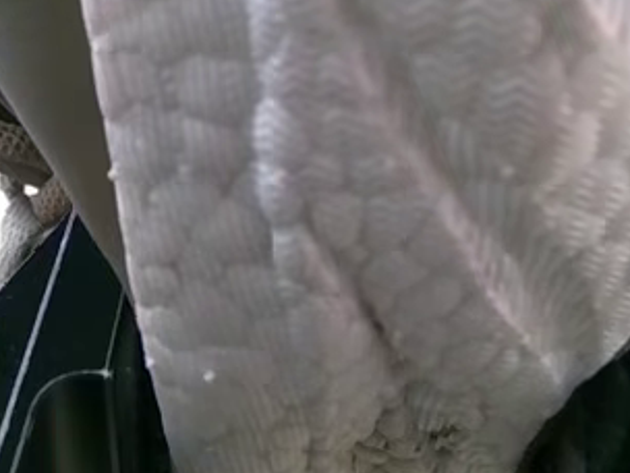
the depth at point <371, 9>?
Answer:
6.0cm
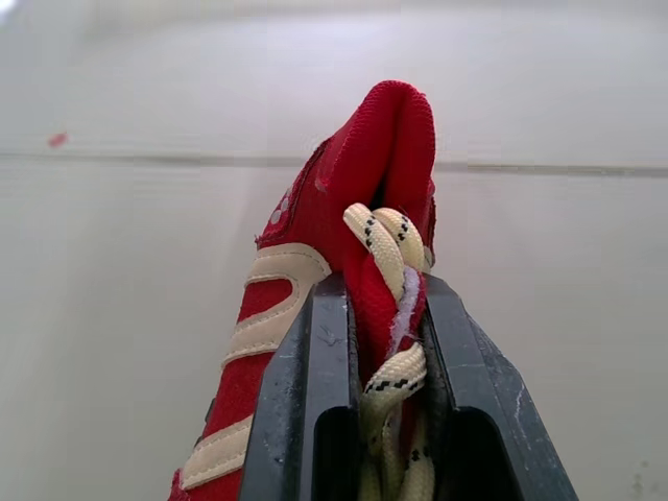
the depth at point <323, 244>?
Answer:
9.9cm
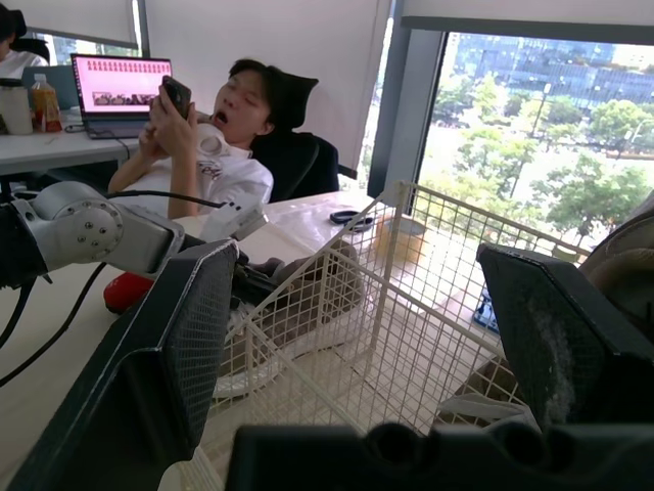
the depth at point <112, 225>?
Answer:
34.1cm
